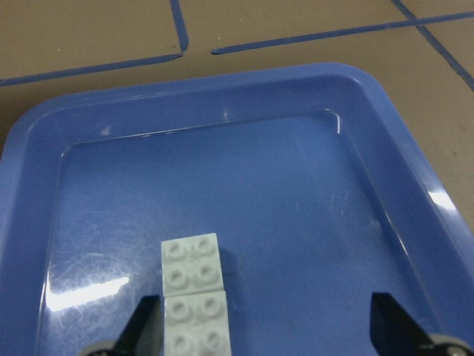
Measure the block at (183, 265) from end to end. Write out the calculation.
True span ≈ 3.1 cm
Opposite edges: (162, 268), (219, 261)
Apparent span = sqrt((219 - 162)^2 + (268 - 261)^2) = 57 px
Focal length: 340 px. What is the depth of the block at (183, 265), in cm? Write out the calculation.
Depth = focal length * true span / apparent span = 340 * 3.1 / 57 = 18.5 cm
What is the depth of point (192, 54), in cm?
33.2
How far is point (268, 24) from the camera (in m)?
0.361
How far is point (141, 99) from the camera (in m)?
0.251
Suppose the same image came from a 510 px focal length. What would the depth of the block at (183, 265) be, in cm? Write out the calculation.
Depth = focal length * true span / apparent span = 510 * 3.1 / 57 = 27.7 cm
